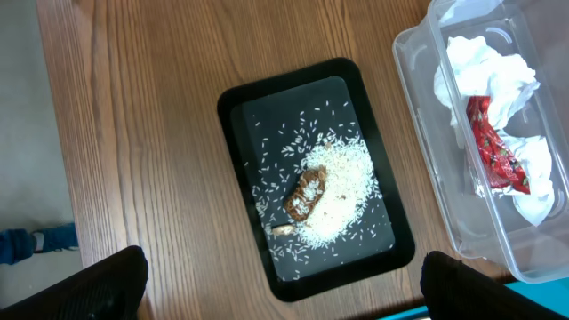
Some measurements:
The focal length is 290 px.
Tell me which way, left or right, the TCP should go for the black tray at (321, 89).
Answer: Right.
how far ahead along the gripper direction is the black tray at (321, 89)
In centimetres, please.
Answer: 33.1 cm.
